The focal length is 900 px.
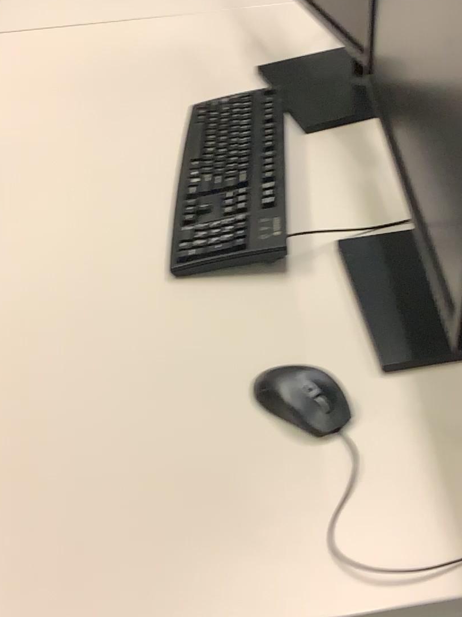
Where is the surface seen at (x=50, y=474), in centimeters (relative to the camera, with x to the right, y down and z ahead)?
(-19, 17, 95)

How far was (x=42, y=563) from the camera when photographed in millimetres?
869

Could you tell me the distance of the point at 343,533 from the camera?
86 centimetres

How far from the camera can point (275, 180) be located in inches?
50.2

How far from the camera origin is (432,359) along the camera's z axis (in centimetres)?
88

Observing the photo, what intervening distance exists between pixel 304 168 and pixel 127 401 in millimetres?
525

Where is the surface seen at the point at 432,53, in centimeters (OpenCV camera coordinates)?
(17, -21, 74)

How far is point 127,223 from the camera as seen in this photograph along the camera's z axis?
130 centimetres

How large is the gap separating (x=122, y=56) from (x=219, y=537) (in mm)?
1139

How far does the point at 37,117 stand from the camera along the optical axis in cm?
157

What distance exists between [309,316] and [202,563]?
14.2 inches

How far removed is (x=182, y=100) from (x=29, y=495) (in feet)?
2.85

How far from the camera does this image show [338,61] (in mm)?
1571

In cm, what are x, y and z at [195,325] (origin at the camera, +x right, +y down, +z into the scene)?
(-4, 2, 111)

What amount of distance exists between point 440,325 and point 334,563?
0.24 m

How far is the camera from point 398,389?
989mm

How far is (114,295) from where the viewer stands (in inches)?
46.2
